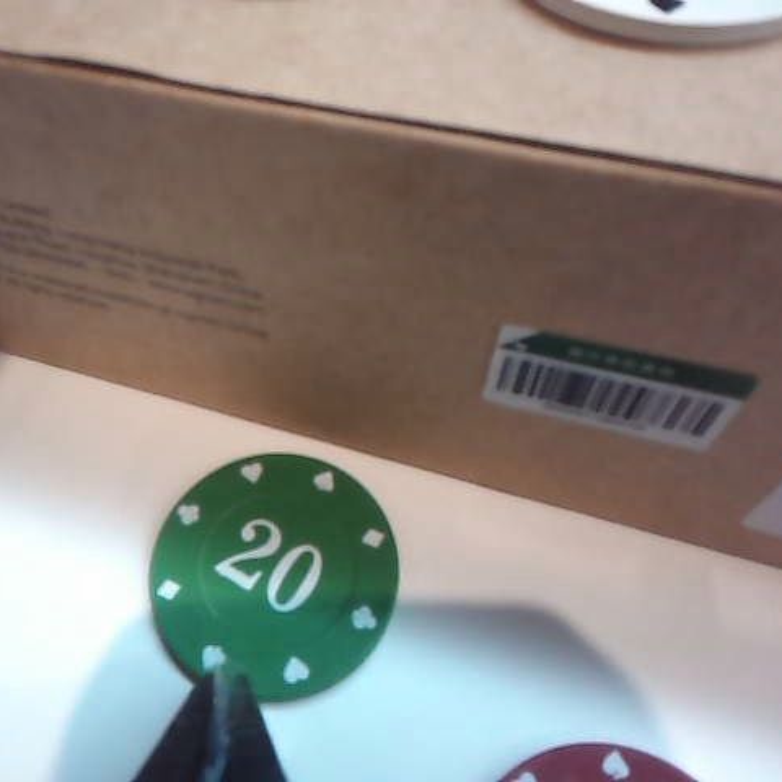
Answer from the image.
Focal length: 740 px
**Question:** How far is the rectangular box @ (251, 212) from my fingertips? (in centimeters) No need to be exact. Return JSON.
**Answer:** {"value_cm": 6}

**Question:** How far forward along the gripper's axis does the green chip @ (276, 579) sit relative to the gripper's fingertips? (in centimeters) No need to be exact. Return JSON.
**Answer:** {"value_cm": 2}

